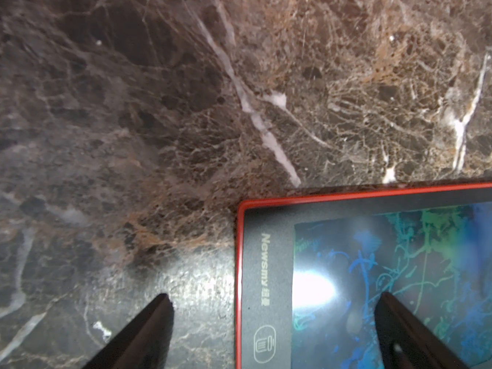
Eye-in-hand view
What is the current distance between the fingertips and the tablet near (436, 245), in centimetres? 12.0 centimetres
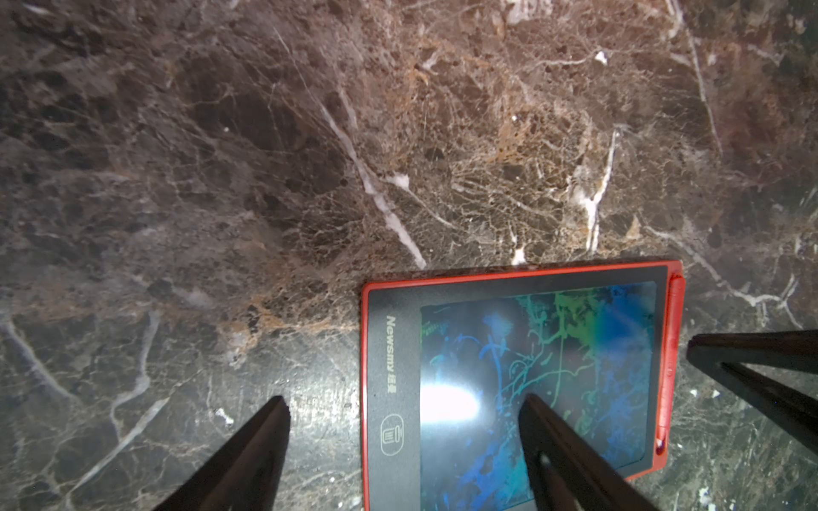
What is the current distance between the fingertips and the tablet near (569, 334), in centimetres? 12.4 centimetres
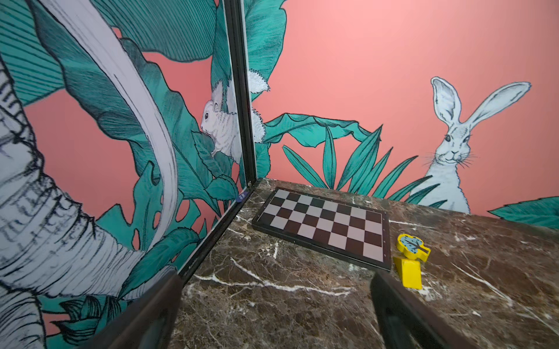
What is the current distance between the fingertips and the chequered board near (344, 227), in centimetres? 36.3 centimetres
